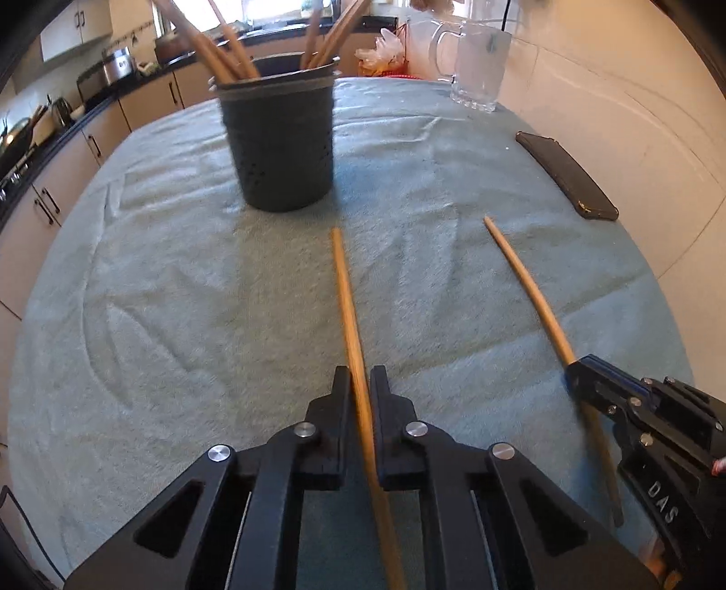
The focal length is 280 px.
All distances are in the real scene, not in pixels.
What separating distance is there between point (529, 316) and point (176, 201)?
0.953 feet

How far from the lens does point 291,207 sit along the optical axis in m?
0.18

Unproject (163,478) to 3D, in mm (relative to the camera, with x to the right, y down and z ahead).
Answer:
(-102, 90, 95)

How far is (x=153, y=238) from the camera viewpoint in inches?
6.89

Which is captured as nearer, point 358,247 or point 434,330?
point 434,330

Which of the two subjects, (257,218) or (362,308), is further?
(257,218)

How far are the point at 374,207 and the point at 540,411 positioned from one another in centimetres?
17.0

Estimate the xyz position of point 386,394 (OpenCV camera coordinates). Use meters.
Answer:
(0.010, 0.035, 0.102)

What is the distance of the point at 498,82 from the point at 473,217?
330 mm

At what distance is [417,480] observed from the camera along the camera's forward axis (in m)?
0.07

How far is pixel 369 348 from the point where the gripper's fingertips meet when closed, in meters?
0.01

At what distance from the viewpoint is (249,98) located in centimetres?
10.9

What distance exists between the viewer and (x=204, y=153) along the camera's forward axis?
24.0 centimetres

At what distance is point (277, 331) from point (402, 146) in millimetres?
212

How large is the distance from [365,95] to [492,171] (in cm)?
23.3

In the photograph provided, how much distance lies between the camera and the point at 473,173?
224 mm

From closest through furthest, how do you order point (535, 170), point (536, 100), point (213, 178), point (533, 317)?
point (533, 317) < point (213, 178) < point (535, 170) < point (536, 100)

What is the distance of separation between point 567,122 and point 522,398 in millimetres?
529

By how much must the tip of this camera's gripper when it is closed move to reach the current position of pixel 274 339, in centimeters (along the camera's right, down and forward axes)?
(-4.4, -1.6, 0.8)

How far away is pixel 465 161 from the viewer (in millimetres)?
234

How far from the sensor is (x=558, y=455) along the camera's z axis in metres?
0.10

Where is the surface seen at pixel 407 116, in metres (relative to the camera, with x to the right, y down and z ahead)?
(0.057, -0.227, 0.283)

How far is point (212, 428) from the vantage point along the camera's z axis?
113 millimetres

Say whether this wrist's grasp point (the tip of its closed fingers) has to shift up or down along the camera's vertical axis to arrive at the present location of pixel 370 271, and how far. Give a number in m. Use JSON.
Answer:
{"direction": "up", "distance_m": 0.053}

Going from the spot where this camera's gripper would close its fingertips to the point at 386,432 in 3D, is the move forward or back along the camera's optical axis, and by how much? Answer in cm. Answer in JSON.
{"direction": "back", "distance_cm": 4.8}

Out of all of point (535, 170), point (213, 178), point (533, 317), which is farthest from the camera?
point (535, 170)

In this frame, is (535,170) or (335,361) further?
(535,170)
